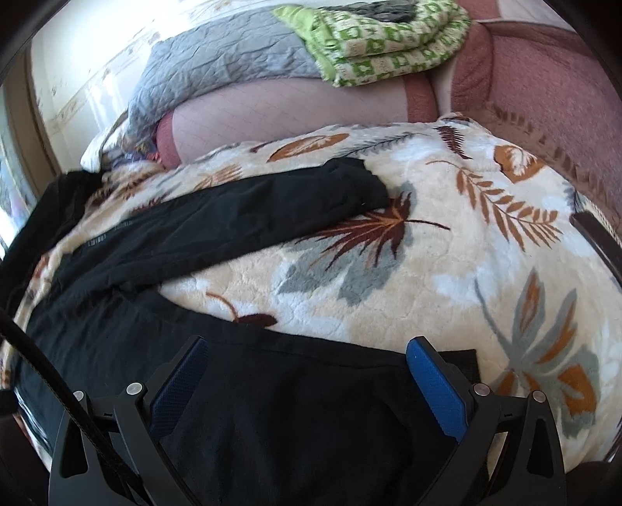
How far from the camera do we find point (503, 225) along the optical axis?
16.6cm

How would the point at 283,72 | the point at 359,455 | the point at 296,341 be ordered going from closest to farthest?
1. the point at 359,455
2. the point at 296,341
3. the point at 283,72

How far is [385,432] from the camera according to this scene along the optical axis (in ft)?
0.284

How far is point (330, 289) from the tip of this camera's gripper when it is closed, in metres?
0.042

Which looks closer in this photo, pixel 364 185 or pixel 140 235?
pixel 364 185

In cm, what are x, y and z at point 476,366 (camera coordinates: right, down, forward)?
(8.8, 5.1, 9.3)

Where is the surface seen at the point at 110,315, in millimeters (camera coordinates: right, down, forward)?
(-193, 46, 171)

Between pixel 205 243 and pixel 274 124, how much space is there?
0.442m

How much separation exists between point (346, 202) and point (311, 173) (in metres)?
0.069

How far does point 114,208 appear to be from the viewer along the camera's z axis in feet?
1.347

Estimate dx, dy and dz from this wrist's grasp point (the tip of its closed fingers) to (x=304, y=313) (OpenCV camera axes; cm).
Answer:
(-0.3, -0.7, 2.2)

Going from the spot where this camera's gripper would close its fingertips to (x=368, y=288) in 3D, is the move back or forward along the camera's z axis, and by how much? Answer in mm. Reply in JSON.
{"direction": "forward", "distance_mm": 26}

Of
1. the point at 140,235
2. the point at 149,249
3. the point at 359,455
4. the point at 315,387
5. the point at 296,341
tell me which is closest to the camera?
the point at 359,455

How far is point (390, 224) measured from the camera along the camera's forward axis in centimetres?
19.7

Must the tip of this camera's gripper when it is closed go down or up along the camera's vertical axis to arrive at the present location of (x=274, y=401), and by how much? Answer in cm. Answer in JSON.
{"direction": "down", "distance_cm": 3.1}

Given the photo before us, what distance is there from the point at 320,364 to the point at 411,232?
0.425ft

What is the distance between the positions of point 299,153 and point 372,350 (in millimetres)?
345

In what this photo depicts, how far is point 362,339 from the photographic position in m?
0.129

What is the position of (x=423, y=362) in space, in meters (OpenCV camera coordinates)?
(0.050, 0.040, 0.088)

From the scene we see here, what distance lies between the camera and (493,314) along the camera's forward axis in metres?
0.114

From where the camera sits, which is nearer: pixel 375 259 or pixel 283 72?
pixel 375 259

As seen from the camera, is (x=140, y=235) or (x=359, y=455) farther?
(x=140, y=235)

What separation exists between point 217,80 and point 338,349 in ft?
2.156

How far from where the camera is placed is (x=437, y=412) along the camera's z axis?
69 mm

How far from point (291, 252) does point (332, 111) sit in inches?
18.33

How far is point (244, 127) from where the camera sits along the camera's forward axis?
51.0 centimetres

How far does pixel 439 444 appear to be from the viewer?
0.075 meters
